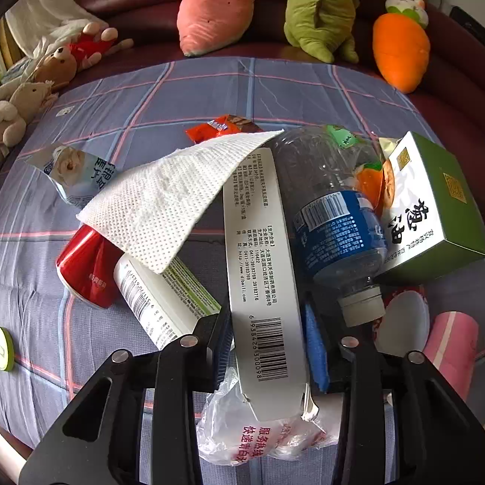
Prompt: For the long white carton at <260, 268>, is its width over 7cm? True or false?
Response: false

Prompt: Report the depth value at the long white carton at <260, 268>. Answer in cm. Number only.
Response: 11

